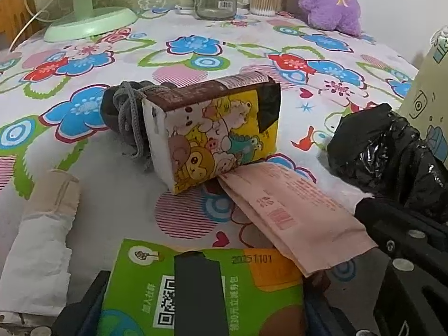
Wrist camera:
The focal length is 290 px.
Query: Toward the pink packet at <310, 229>, how far does the cartoon-printed tissue box at <207, 128> need to go in each camera direction: left/right, up/down, forward/back? (Unit: cm) Positive means right and up and forward.
Result: [+4.0, -4.7, -3.4]
Query: Given a maximum jaw aperture of 2.3 centimetres, is the cartoon-printed tissue box at <207, 128> too wide to be grasped between the jaws? Yes or no?
Result: yes
